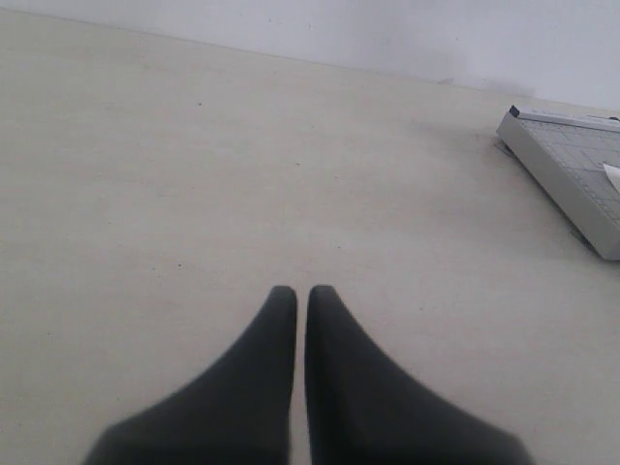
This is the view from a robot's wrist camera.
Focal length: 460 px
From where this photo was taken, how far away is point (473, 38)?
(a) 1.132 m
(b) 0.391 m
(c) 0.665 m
(c) 0.665 m
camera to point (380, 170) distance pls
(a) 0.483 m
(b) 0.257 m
(a) 0.483 m
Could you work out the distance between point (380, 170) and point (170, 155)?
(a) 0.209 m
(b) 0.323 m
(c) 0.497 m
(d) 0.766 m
(a) 0.209 m
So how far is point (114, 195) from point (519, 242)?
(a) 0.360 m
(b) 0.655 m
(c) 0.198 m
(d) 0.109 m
(a) 0.360 m
